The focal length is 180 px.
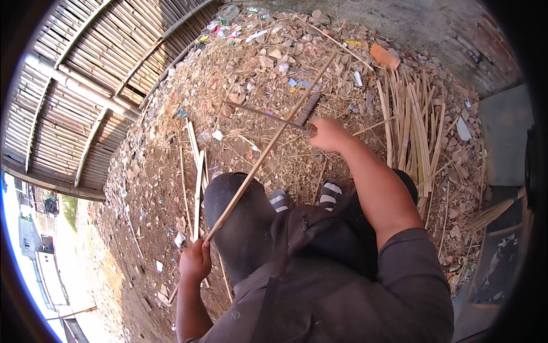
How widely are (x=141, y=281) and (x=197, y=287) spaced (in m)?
1.204

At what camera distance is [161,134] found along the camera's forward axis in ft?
3.574

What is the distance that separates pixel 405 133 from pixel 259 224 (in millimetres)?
744

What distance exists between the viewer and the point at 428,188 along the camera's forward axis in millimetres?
543

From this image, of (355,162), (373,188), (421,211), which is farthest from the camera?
(421,211)

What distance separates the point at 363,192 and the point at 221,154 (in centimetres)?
78.8

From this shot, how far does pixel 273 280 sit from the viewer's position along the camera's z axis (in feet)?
0.784

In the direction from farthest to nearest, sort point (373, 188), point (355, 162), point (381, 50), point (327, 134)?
point (381, 50) → point (327, 134) → point (355, 162) → point (373, 188)

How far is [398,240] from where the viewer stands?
0.213 meters

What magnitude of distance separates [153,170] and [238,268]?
107.9 cm

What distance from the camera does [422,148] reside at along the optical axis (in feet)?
1.954

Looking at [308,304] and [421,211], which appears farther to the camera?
[421,211]

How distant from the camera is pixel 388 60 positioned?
70.2 centimetres

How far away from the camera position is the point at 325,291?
236 mm

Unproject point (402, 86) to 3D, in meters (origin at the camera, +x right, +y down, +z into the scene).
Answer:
(0.703, -0.442, 0.670)

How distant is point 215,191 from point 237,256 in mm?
181

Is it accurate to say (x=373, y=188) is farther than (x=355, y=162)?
No

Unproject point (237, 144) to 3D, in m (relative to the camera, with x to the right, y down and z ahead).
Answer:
(-0.183, -0.131, 0.929)

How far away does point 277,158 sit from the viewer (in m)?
0.854

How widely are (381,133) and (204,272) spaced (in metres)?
0.933

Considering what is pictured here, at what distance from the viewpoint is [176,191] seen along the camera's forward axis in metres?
0.980

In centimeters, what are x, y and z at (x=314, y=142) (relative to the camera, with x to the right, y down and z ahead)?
(10.8, -6.6, 43.1)
